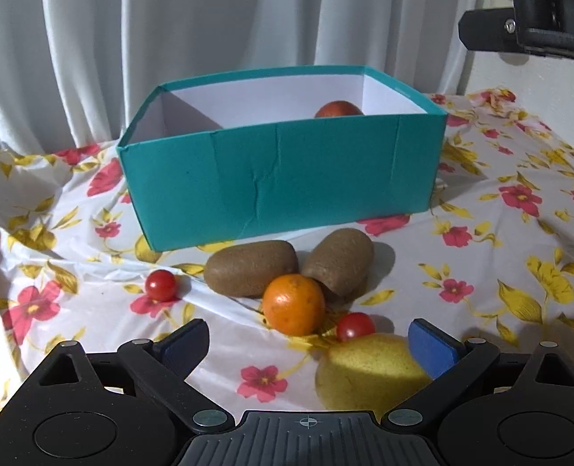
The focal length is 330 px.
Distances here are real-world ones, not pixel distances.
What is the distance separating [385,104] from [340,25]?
25.1cm

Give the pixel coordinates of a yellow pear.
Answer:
[368,372]

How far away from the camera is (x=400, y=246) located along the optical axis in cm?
29.1

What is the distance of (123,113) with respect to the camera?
477mm

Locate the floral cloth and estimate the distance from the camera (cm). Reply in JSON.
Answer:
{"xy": [528, 224], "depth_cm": 30.7}

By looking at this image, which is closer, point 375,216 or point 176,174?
point 176,174

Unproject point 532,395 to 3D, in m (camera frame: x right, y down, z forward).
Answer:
(0.058, 0.038, 0.055)

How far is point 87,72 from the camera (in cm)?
39.8

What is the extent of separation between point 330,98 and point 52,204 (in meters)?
0.42

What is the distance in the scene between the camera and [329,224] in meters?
0.31

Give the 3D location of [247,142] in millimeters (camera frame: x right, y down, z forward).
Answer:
(-30, -68, 243)

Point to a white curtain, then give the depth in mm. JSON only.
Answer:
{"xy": [218, 30], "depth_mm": 464}

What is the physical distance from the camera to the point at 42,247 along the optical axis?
303 mm

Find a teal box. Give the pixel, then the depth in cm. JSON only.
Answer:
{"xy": [289, 180], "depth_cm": 27.3}

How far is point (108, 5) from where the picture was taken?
0.36 metres

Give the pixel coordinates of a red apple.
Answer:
(338, 109)

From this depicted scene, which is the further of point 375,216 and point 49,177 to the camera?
point 49,177

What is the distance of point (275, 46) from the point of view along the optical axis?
1.693 ft

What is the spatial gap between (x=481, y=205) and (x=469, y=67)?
51.7cm

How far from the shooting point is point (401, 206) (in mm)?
318

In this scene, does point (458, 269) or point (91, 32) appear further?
point (91, 32)

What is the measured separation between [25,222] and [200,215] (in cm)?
26.4
